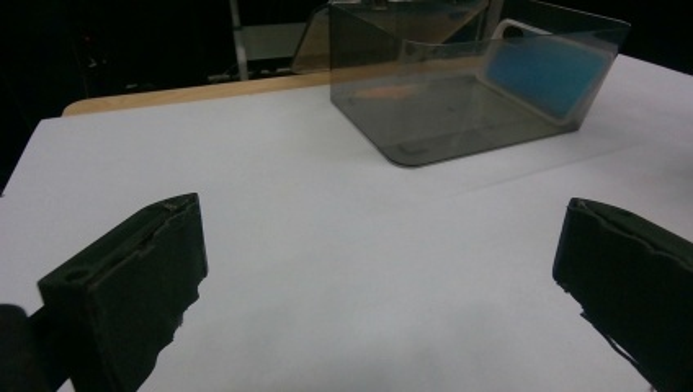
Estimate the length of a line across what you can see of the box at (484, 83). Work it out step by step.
Real size ≈ 25.7 cm
Edge pixels: (330, 83), (602, 83)
Apparent size = 602 - 330 = 272 px
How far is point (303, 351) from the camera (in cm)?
16.9
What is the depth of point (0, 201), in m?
0.248
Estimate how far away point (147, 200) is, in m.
0.254
